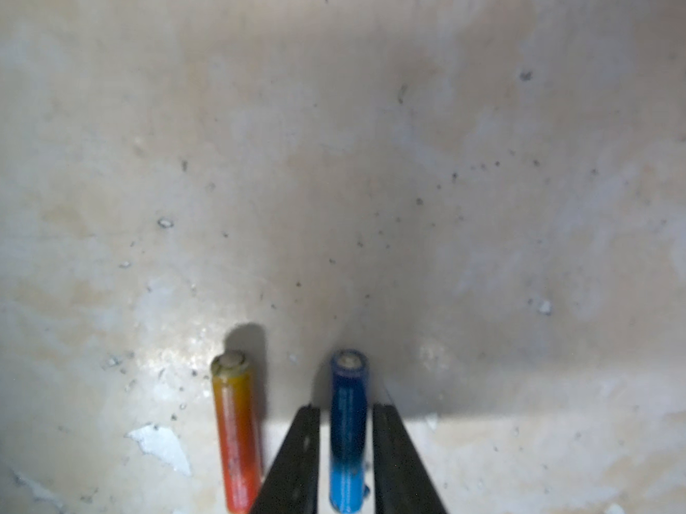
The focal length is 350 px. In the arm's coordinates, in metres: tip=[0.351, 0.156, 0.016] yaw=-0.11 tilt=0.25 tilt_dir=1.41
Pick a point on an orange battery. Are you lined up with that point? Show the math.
Orange battery: pixel (236, 436)
Going straight down, the gripper lands at: (331, 428)
Error right in the picture ≈ -0.025 m
Error up in the picture ≈ 0.003 m
Picture right, in the arm's axes = (cos(yaw), sin(yaw)) = (cos(-0.11), sin(-0.11)) = (0.994, -0.110)
Picture up, in the arm's axes = (-sin(yaw), cos(yaw)) = (0.110, 0.994)
Move = error right * picture right + error up * picture up = -0.025 * (0.994, -0.110) + 0.003 * (0.110, 0.994) = (-0.025, 0.006) m
Goal = tip + move = (0.351, 0.156) + (-0.025, 0.006) = (0.326, 0.162) m
Distance to move = sqrt((-0.025)^2 + 0.006^2) = 0.026 m
Lined up (within 0.02 m)? 0.026 >= 0.02, so no
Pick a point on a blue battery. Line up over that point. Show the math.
Blue battery: pixel (348, 430)
Going straight down, the gripper lands at: (331, 428)
Error right in the picture ≈ 0.004 m
Error up in the picture ≈ 0.003 m
Picture right, in the arm's axes = (cos(yaw), sin(yaw)) = (cos(-0.11), sin(-0.11)) = (0.994, -0.110)
Picture up, in the arm's axes = (-sin(yaw), cos(yaw)) = (0.110, 0.994)
Move = error right * picture right + error up * picture up = 0.004 * (0.994, -0.110) + 0.003 * (0.110, 0.994) = (0.004, 0.003) m
Goal = tip + move = (0.351, 0.156) + (0.004, 0.003) = (0.355, 0.159) m
Distance to move = sqrt(0.004^2 + 0.003^2) = 0.005 m
Already lined up (within 0.02 m)? 0.005 < 0.02, so yes
